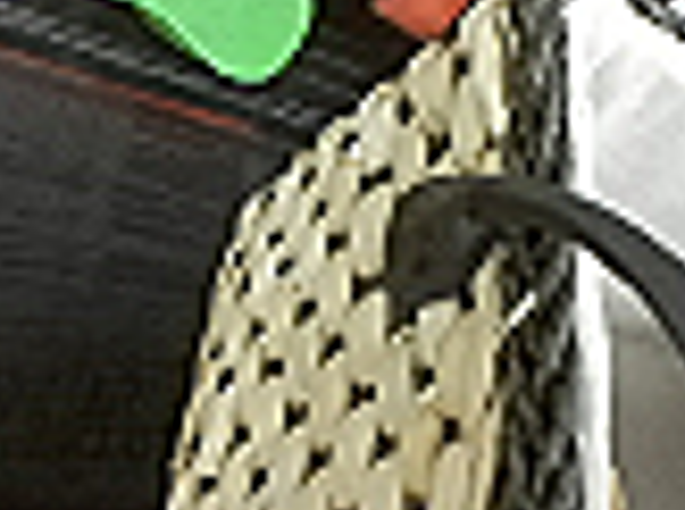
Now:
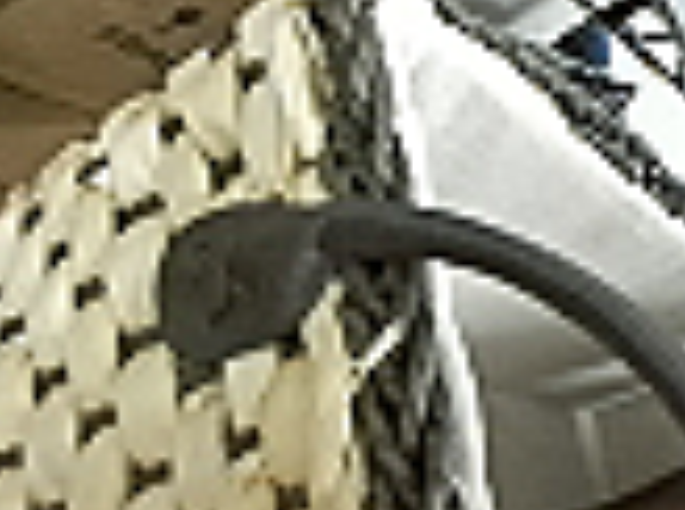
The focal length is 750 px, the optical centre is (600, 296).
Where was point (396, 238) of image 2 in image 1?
[542, 229]
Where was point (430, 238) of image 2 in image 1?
[567, 233]
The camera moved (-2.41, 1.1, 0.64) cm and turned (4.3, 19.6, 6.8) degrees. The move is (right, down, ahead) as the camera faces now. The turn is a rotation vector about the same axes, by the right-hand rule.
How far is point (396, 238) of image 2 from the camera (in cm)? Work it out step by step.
Same point in image 1: (542, 229)
Lens distortion: small
With the camera's turn undone = (542, 229) rotated by (-4.3, -19.6, -6.8) degrees = (262, 307)
Shift in x = 262 - 396 = -134 px
Pixels from centre = 262 - 600 = -338 px
Depth = (focal length * move right - pixels from centre * move ahead) / shift = (750 * (-2.41) - (-338) * 0.64) / (-134) = (-1807.5 - (-216.32)) / (-134) = -1591.18 / (-134) = 11.9 cm
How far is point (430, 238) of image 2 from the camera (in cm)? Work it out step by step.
Same point in image 1: (567, 233)
Lens distortion: small
With the camera's turn undone = (567, 233) rotated by (-4.3, -19.6, -6.8) degrees = (292, 308)
Shift in x = 292 - 430 = -138 px
Pixels from centre = 292 - 600 = -308 px
Depth = (focal length * move right - pixels from centre * move ahead) / shift = (750 * (-2.41) - (-308) * 0.64) / (-138) = (-1807.5 - (-197.12)) / (-138) = -1610.38 / (-138) = 11.7 cm
